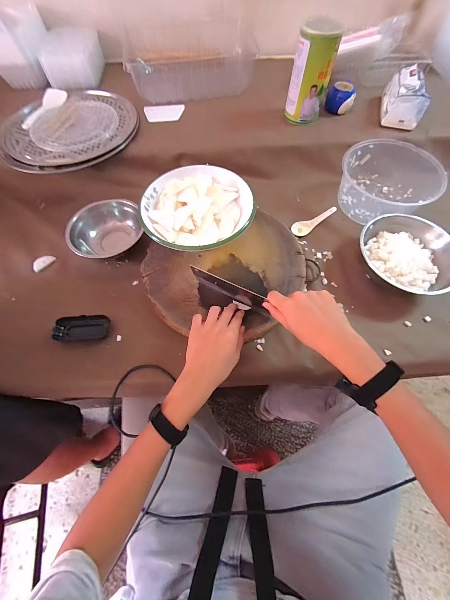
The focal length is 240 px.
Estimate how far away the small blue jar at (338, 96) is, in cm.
68.2
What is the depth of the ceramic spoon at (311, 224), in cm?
61.7
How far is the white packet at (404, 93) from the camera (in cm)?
66.8
